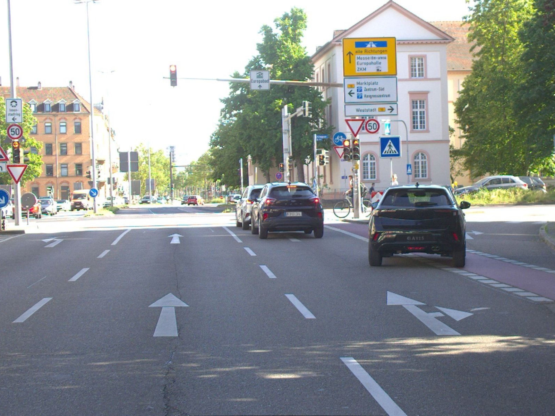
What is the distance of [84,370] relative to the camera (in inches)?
389

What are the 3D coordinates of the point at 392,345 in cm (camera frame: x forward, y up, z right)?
(1151, -132, 112)

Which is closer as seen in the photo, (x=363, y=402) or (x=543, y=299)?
(x=363, y=402)

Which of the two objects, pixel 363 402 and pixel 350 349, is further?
pixel 350 349

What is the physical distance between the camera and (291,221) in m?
31.8

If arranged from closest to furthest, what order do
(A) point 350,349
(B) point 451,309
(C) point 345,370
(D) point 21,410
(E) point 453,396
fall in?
(D) point 21,410
(E) point 453,396
(C) point 345,370
(A) point 350,349
(B) point 451,309

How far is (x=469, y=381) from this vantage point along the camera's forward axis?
9388 millimetres

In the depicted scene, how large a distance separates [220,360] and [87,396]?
6.58ft

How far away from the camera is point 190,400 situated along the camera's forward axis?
28.2ft

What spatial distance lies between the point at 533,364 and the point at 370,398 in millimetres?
2174

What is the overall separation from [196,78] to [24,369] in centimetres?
3556

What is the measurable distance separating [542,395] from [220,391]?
7.85 ft

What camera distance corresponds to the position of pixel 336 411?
26.7 feet

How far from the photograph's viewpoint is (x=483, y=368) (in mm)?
10056

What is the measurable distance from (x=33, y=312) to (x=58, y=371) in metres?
4.93

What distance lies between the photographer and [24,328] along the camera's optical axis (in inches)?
509

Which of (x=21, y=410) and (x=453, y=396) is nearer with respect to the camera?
(x=21, y=410)

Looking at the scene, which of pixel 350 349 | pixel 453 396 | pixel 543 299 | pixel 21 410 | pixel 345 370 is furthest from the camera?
pixel 543 299

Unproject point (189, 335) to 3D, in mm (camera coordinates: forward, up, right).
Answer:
(12266, -1301, -906)

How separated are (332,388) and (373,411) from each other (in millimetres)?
885

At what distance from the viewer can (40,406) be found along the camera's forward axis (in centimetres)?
833

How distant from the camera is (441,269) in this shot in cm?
2127

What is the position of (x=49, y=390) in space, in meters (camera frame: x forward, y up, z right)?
(8.98, -1.37, -1.72)
